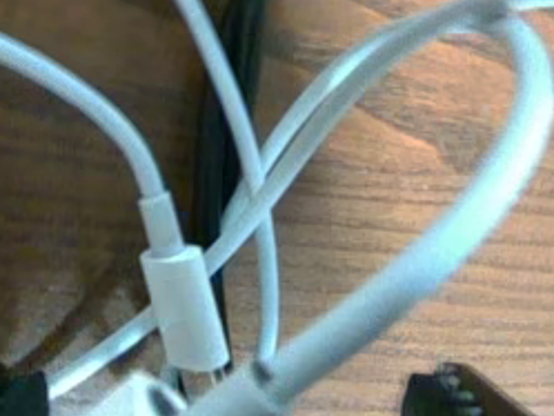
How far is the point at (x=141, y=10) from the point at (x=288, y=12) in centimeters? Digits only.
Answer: 2.6
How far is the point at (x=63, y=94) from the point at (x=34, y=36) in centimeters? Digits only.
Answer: 0.9
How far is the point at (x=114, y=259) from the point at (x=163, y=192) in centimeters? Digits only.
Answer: 1.3
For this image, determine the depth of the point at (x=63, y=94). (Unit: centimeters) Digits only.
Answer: 10.4
